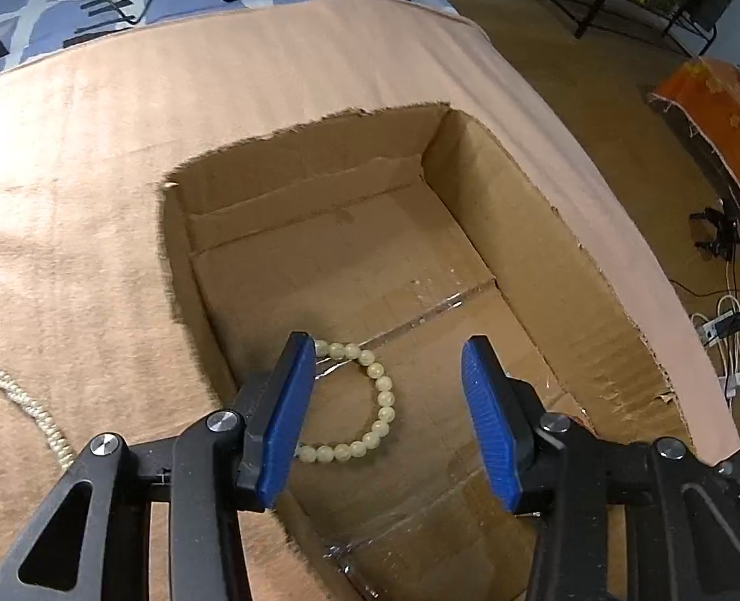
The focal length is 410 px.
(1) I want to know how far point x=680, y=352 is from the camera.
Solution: 25.9 cm
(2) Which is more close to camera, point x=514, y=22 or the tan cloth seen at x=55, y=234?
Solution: the tan cloth seen at x=55, y=234
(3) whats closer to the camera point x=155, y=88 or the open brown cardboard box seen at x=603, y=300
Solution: the open brown cardboard box seen at x=603, y=300
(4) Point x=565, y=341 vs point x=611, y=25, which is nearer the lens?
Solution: point x=565, y=341
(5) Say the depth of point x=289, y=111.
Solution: 25.7 cm
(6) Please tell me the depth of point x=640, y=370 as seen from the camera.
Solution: 17.3 cm
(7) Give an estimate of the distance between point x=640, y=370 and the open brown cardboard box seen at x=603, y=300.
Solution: 4.3 cm
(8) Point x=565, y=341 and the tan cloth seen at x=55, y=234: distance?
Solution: 29.8 cm
